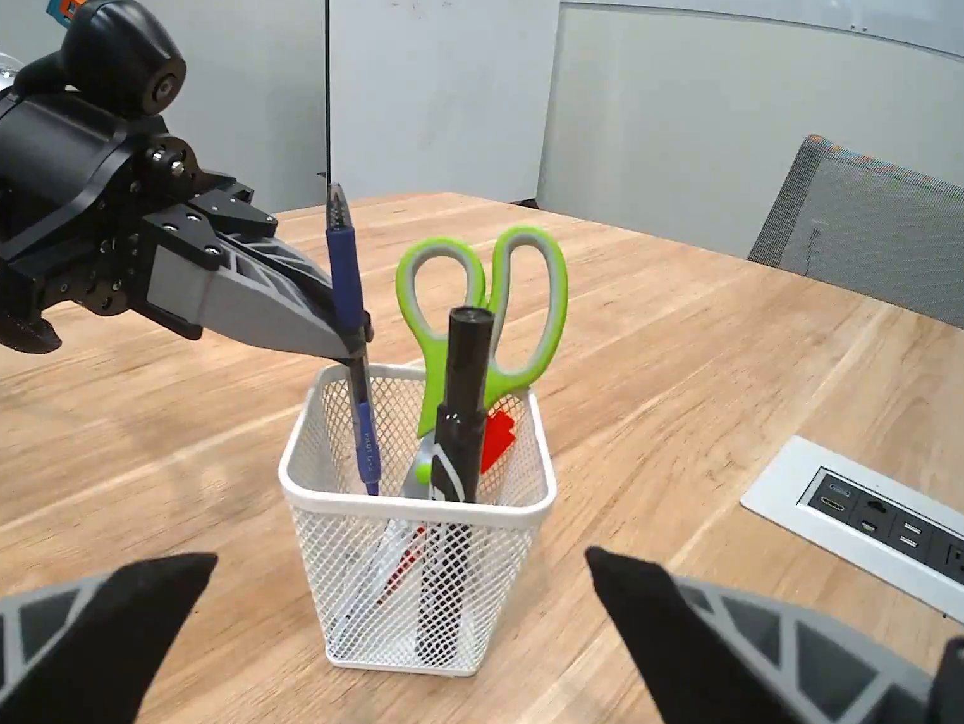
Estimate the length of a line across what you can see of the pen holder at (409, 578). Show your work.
Physical size ≈ 8.4 cm
Opposite edges: (290, 509), (538, 530)
Size in the image = √((538 - 290)² + (530 - 509)²) = 249 px
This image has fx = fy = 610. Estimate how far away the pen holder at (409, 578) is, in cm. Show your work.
Depth = focal length × physical size / size in the image = 610 × 8.4 / 249 = 20.6 cm
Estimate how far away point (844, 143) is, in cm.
200.8
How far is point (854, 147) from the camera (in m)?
1.988
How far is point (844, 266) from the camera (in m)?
0.932
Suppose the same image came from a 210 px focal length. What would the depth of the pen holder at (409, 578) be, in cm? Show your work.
Depth = focal length × physical size / size in the image = 210 × 8.4 / 249 = 7.1 cm
